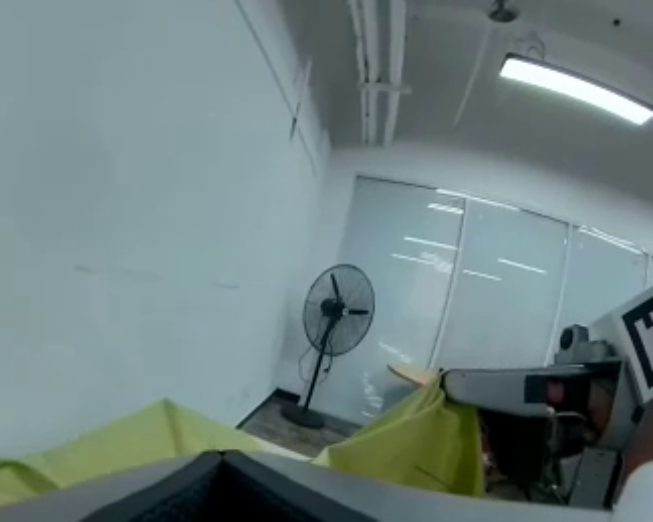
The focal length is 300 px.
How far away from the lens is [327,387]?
9.248 feet

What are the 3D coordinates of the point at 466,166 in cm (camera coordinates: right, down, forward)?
(136.5, -90.5, 303.2)

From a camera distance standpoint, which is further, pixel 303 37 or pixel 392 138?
pixel 392 138

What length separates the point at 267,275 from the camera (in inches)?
72.18

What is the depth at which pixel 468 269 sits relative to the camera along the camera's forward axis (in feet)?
9.589

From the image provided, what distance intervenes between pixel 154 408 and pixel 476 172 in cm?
328.0

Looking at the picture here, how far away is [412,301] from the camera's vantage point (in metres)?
2.921

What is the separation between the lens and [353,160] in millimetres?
3098

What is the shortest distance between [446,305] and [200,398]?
236.5 cm

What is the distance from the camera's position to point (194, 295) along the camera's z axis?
3.409ft

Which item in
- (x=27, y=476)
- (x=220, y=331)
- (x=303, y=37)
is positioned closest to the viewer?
(x=27, y=476)

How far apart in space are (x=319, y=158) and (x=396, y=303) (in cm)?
145.0

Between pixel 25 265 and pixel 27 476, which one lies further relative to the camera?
pixel 25 265

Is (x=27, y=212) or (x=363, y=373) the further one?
(x=363, y=373)

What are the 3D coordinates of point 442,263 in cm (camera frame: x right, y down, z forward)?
(107.0, 0.5, 295.3)

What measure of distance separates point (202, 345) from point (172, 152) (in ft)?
2.559

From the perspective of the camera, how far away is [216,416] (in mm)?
1441

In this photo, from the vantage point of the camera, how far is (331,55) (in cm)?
253.6

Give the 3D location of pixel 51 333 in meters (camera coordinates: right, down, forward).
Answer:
(-0.558, 0.140, 0.442)

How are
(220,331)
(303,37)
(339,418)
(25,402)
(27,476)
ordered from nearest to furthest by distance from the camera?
(27,476) < (25,402) < (220,331) < (303,37) < (339,418)

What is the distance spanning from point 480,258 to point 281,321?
6.310ft

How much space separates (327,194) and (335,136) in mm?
628

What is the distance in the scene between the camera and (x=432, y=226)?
299.9cm
